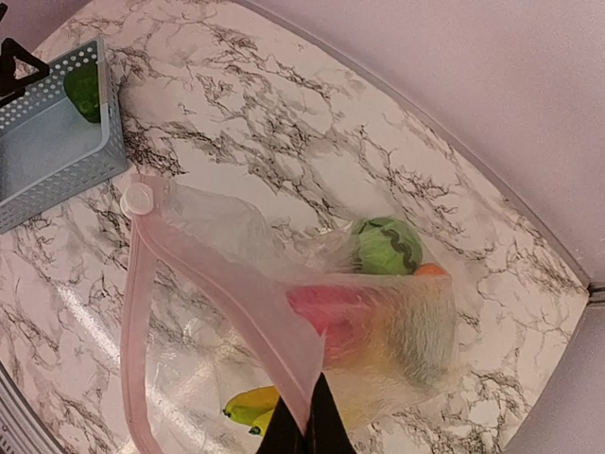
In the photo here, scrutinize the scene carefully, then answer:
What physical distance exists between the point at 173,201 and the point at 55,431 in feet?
1.256

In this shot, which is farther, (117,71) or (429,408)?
(117,71)

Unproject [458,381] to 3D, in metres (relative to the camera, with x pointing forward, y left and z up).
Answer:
(0.348, -0.209, -0.201)

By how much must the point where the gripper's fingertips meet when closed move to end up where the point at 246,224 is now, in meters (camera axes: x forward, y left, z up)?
(0.289, 0.058, 0.051)

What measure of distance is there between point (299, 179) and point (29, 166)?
1.421 ft

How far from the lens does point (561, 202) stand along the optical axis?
35.6 centimetres

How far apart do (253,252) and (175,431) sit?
243 mm

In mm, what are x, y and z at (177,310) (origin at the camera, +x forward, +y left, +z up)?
(354, 137, -101)

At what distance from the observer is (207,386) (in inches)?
13.17

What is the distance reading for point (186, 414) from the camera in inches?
12.77

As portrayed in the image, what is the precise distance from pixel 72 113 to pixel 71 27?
0.257 meters

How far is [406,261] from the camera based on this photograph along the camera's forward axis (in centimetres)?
32.3

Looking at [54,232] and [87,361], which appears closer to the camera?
[87,361]

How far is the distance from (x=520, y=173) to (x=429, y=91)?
0.582 ft

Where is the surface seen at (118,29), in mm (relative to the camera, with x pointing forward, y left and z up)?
(469, 327, 360)

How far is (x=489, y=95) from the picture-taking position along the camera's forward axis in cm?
33.7

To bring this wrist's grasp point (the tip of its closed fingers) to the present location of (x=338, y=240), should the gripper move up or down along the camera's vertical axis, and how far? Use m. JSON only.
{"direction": "up", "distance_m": 0.032}

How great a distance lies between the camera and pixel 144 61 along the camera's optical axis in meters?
0.447

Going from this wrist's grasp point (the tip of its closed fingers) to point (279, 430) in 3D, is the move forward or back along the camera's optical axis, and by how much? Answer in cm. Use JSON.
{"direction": "back", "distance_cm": 3.0}

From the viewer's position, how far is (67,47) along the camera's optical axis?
0.462 meters

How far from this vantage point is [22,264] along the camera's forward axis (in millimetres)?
365

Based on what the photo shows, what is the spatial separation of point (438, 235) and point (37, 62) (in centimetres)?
55.2

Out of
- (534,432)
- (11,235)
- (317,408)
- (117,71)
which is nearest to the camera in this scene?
(317,408)

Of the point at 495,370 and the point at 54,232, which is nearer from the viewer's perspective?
the point at 495,370

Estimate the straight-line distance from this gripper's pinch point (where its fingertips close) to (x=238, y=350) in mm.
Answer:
276

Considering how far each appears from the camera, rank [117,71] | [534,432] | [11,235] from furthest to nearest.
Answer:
[117,71]
[11,235]
[534,432]

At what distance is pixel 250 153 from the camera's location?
1.346ft
